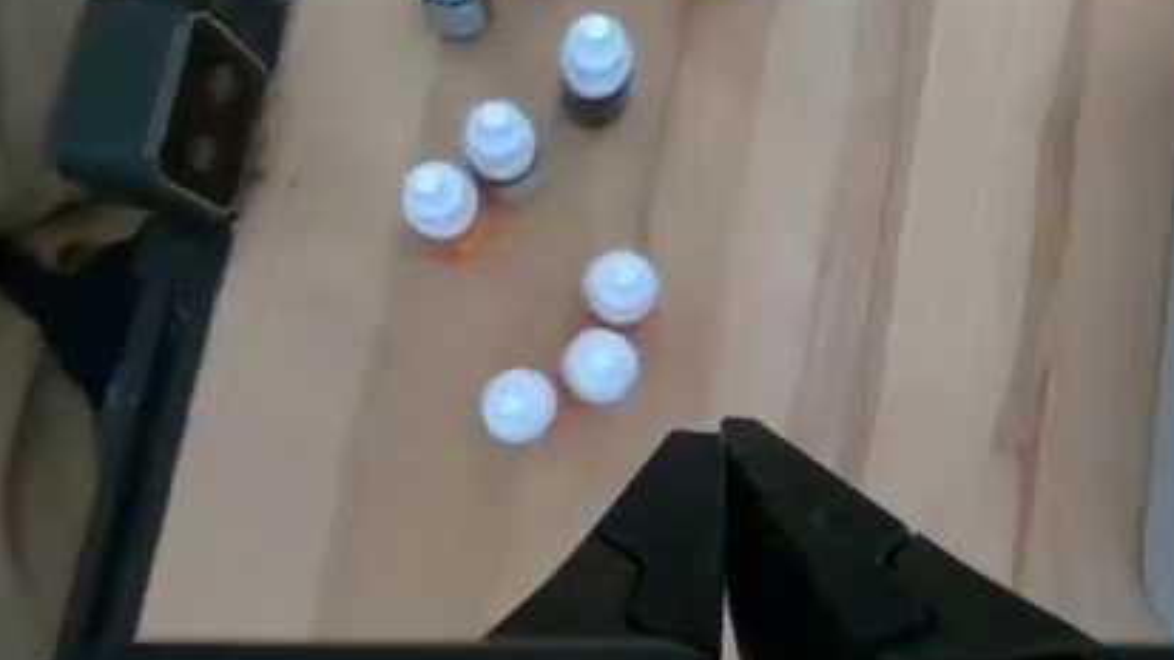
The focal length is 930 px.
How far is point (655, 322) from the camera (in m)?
0.255
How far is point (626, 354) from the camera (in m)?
0.219
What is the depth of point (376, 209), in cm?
25.5
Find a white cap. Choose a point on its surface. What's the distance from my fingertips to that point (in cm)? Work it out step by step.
Where the fingertips would meet: pixel (719, 455), depth: about 10.9 cm
White cap: pixel (621, 274), depth: about 21.4 cm
Ahead = object depth - fingertip depth = 21.4 - 10.9 = 10.5 cm
Right of the fingertips: about -1.2 cm
Down from the fingertips: about -2.4 cm
Total distance = sqrt(ahead^2 + right^2 + down^2) = sqrt(10.5^2 + (-1.2)^2 + (-2.4)^2) = 10.8 cm
